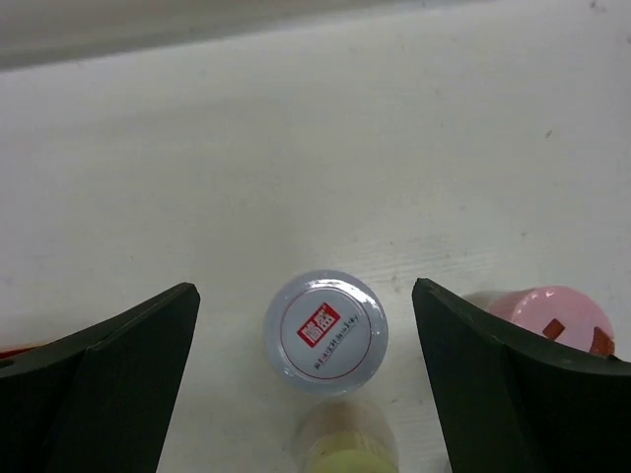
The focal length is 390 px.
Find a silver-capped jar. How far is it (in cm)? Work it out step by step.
Location: (325, 329)
Endpoints: (326, 270), (326, 394)
Size in pixels = 394 − 270 = 124 px
True size ≈ 5.9 cm
Distance = focal length × true size ÷ size in pixels = 390 × 5.9 ÷ 124 = 18.6 cm
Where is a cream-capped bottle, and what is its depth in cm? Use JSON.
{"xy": [351, 452], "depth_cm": 16.4}
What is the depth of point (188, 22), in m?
0.361
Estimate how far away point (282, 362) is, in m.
0.187
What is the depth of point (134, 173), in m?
0.322
